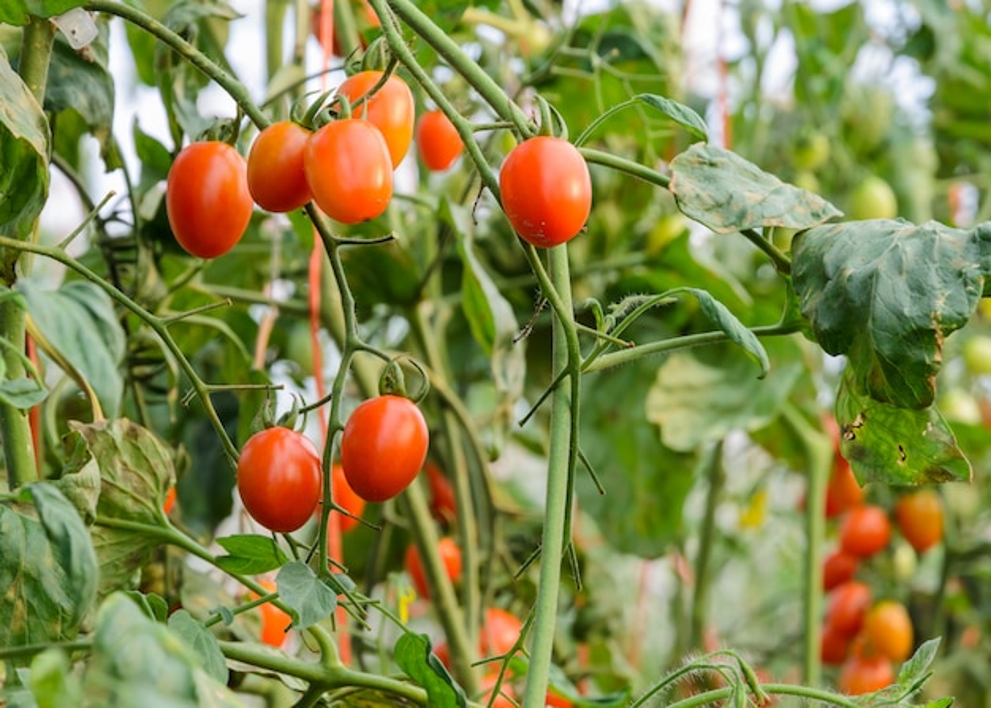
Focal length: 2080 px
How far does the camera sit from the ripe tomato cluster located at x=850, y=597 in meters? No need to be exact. From the look of it, the ripe tomato cluster located at x=850, y=597 is 1.46 m from the camera.
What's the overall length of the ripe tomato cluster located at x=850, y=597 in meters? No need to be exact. In the real world, the longest dimension of the ripe tomato cluster located at x=850, y=597 is about 0.18 m.
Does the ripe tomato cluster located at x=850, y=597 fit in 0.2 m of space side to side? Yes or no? yes
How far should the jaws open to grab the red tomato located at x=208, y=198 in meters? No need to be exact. The physical width of the red tomato located at x=208, y=198 comes out to 0.03 m.
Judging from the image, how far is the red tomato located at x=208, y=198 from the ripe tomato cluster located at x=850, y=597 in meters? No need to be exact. Taking depth into account, the red tomato located at x=208, y=198 and the ripe tomato cluster located at x=850, y=597 are 0.78 m apart.
